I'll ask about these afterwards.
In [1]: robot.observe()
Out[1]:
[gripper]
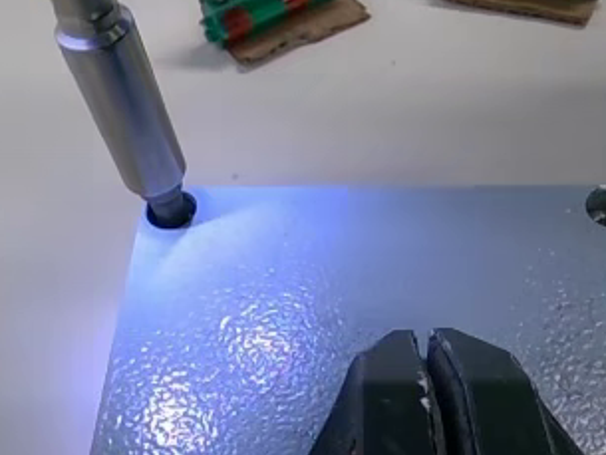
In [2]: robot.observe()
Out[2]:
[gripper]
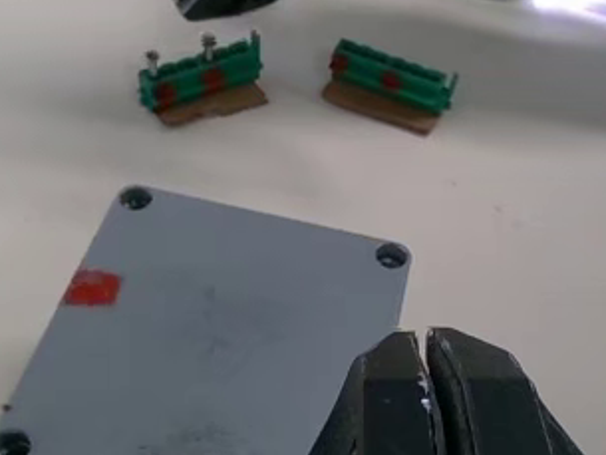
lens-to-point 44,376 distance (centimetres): 15
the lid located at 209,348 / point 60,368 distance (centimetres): 3
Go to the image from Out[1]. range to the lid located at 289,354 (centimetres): 11
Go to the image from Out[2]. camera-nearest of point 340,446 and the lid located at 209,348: point 340,446
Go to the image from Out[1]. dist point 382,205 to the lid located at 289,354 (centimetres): 3
